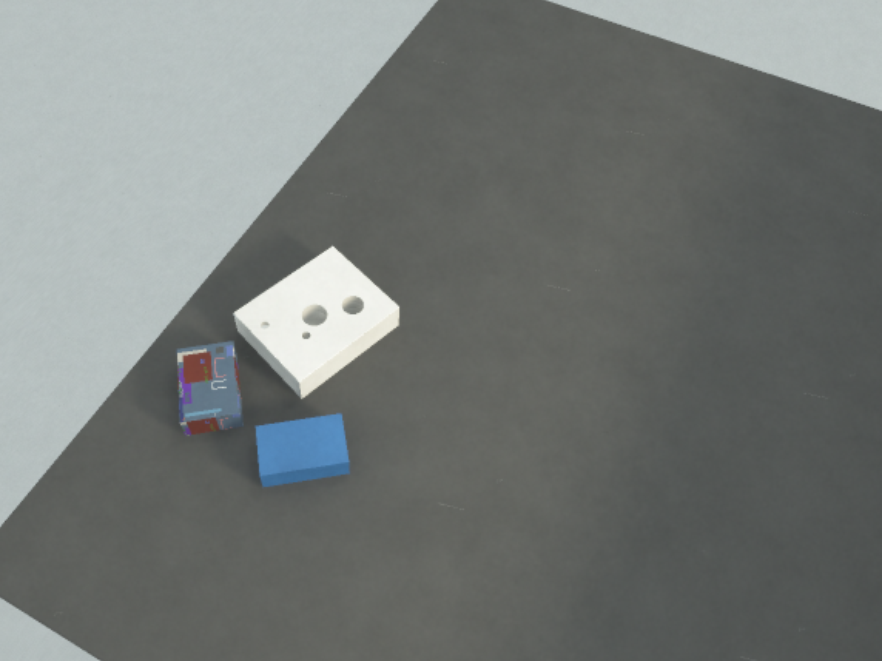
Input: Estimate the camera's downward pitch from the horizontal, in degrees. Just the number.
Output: 57
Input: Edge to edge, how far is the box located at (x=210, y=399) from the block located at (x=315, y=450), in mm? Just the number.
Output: 22
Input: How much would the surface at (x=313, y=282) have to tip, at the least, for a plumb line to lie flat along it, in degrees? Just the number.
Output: 90
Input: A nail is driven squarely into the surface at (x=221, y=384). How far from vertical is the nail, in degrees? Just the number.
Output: 0
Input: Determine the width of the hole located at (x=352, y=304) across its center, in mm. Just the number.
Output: 25
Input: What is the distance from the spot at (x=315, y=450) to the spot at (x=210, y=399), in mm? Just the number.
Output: 125
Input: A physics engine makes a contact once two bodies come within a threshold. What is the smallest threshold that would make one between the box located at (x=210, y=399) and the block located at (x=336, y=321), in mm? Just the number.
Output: 20
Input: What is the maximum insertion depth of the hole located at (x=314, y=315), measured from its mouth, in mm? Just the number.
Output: 27
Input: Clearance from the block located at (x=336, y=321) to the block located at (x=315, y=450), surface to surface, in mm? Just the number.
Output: 39
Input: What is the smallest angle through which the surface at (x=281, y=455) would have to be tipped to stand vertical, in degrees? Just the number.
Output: 90
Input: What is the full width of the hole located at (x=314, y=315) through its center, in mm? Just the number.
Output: 29
